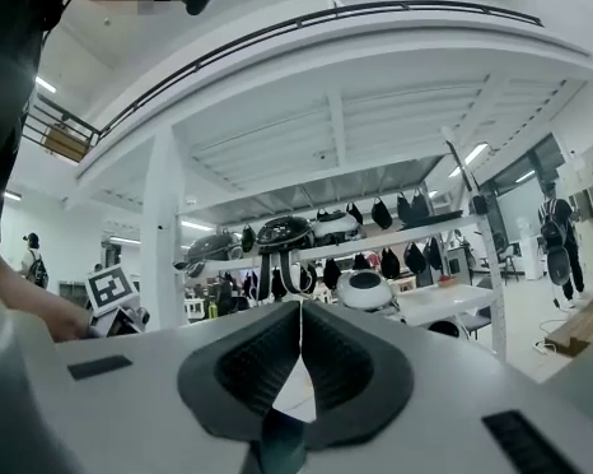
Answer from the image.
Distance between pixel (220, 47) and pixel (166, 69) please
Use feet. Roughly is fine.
7

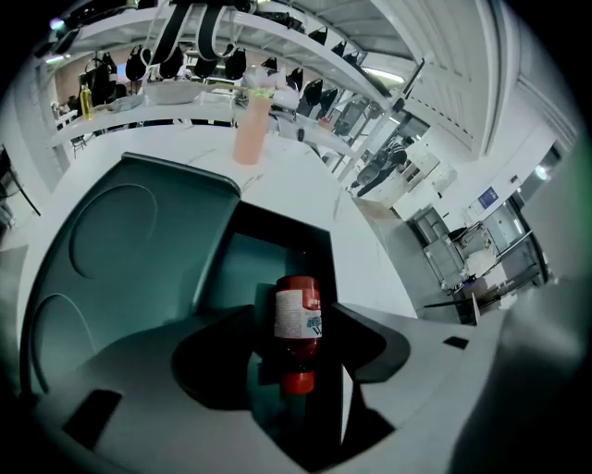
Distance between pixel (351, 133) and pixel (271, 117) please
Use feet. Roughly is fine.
17

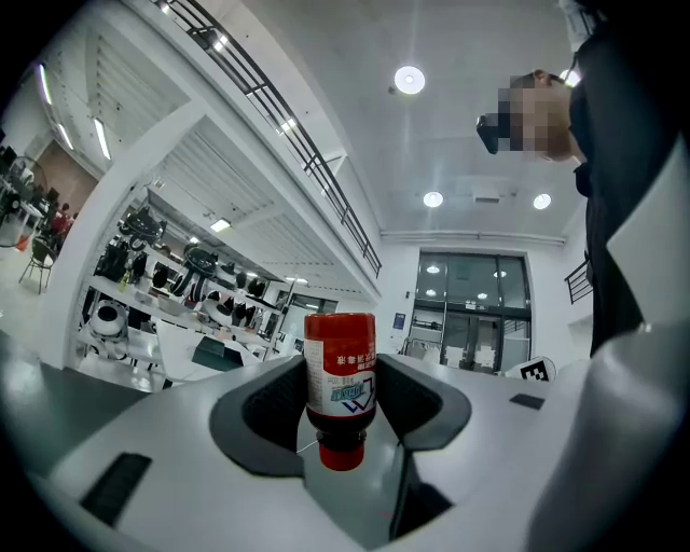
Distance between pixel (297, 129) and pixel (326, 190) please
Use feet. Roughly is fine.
4

